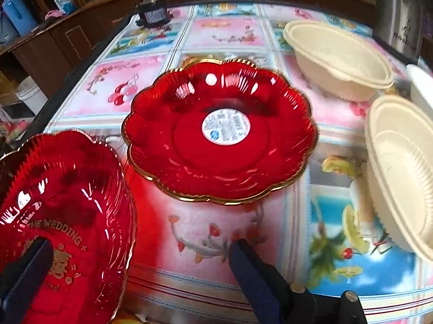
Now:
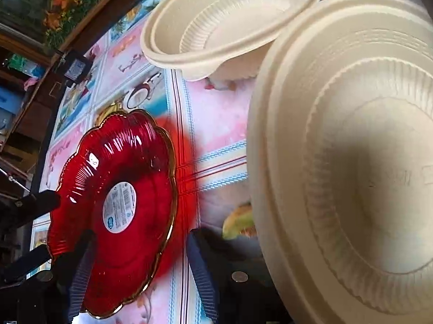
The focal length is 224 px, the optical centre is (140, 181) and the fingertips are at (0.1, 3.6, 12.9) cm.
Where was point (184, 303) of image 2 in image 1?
[295, 211]
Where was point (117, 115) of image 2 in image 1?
[245, 64]
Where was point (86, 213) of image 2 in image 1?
[182, 118]
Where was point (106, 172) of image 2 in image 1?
[214, 95]
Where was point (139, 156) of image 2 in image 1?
[261, 99]
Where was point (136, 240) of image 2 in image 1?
[251, 156]
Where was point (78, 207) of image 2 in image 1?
[172, 111]
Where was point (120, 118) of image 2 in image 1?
[247, 67]
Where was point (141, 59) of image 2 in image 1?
[241, 42]
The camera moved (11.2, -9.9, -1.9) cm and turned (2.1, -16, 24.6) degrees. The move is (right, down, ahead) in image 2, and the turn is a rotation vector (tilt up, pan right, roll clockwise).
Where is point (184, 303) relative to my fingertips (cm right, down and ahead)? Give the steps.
Match in image 1: (295, 211)
Lens distortion: too large to triangulate
Estimated depth: about 11.0 cm
Right of the camera: about 2.5 cm
Down from the camera: about 6.8 cm
From the fingertips = (right, down, depth) - fingertips = (2.5, 6.8, 11.0) - (0.1, 3.6, 12.9) = (2.4, 3.2, -1.9) cm
Is that point where the fingertips would close? no
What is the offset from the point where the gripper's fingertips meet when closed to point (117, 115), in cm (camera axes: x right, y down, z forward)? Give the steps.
Match in image 1: (245, 64)
Lens distortion: too large to triangulate
Estimated depth: about 17.0 cm
Right of the camera: about -1.8 cm
Down from the camera: about -5.2 cm
From the fingertips = (right, down, depth) - fingertips = (-1.8, -5.2, 17.0) - (0.1, 3.6, 12.9) = (-1.9, -8.8, 4.1) cm
Is that point where the fingertips would close? no
